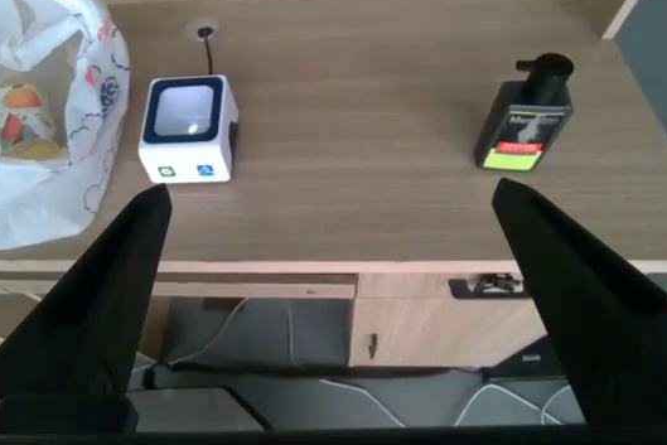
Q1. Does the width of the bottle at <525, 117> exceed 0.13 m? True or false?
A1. false

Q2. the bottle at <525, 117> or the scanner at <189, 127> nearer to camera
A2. bottle

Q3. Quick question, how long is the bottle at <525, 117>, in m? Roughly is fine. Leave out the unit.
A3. 0.13

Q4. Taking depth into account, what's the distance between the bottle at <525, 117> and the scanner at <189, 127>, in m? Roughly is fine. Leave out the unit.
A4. 0.34

